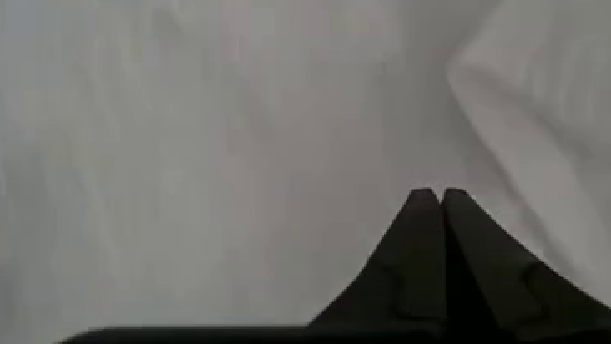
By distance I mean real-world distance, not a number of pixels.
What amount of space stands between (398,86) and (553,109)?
0.178ft

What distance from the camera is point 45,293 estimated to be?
202mm

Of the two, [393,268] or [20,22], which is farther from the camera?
[20,22]

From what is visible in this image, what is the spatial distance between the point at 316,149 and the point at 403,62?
0.044 meters

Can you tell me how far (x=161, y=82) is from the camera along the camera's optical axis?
208 mm

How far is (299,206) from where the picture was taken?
18.8 centimetres

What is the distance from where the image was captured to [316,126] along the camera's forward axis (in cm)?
19.2

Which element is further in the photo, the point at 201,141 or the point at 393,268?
the point at 201,141

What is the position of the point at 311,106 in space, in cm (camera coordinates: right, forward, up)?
(0.3, 19.3, 2.4)

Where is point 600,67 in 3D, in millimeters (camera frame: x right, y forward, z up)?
(102, 173, 36)

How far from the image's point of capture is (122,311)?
195mm

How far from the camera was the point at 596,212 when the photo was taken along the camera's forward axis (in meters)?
0.165

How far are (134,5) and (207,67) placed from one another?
4.2 centimetres

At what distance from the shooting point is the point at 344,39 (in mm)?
195

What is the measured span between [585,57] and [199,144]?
5.50 inches

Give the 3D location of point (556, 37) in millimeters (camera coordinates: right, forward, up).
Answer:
(89, 178, 47)

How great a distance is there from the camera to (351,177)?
0.609 feet

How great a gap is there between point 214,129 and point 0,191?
0.268ft

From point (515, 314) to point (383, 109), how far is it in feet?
0.437

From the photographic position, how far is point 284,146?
19.3 cm
